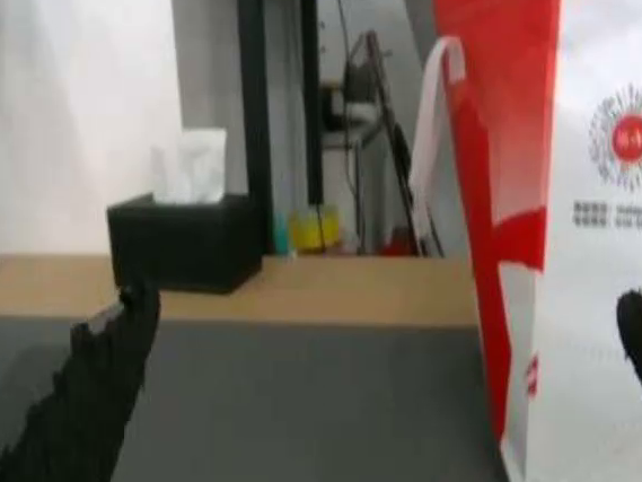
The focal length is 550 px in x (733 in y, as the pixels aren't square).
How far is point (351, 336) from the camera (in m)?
0.657
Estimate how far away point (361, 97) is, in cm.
256.4
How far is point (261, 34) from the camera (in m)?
1.017
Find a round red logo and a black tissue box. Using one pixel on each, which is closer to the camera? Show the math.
Round red logo: at (632, 136), depth ≈ 32.4 cm
Black tissue box: at (192, 248), depth ≈ 79.3 cm
Compare the depths: 32.4 < 79.3
Closer: round red logo
